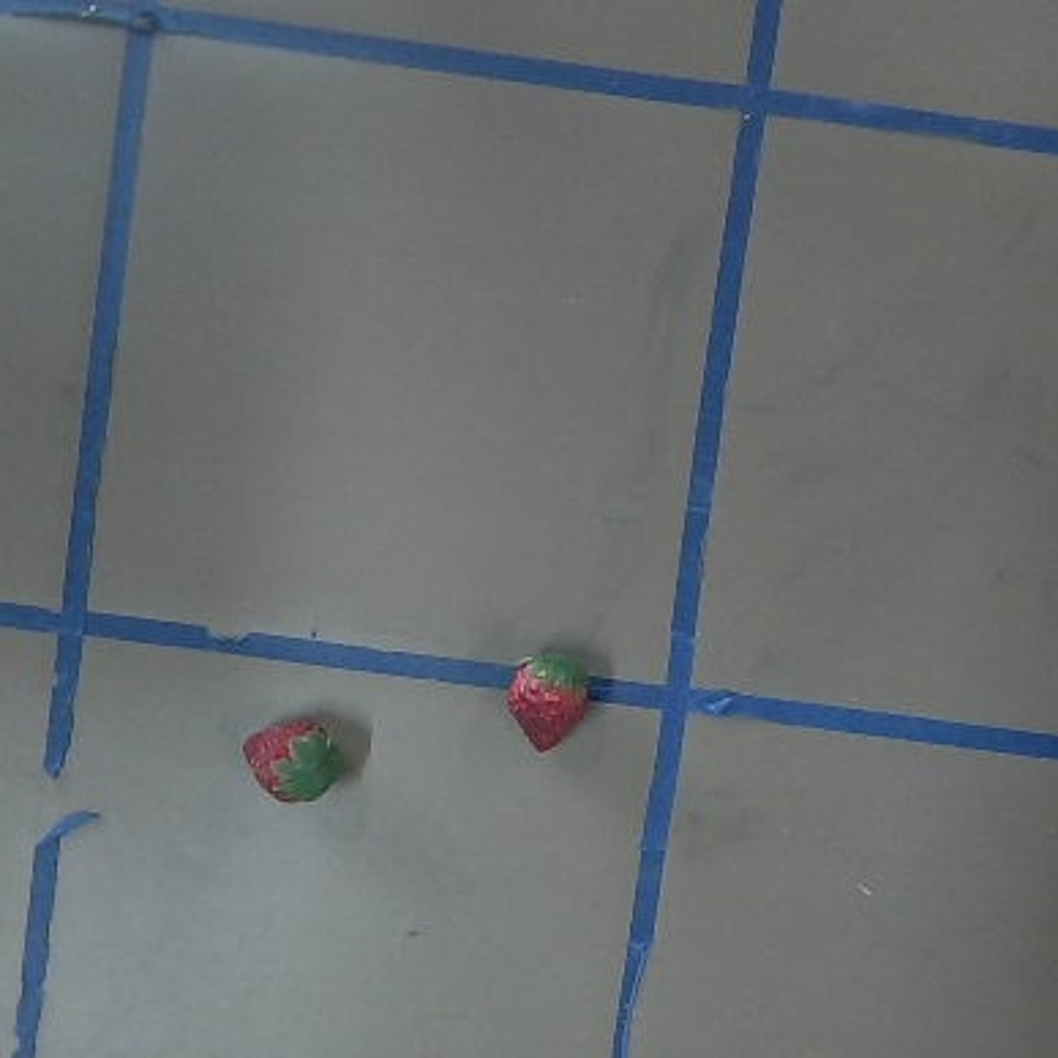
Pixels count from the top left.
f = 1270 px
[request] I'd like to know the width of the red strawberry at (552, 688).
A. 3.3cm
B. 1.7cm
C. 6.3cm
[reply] A
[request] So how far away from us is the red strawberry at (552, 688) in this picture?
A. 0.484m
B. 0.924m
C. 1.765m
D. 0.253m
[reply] A
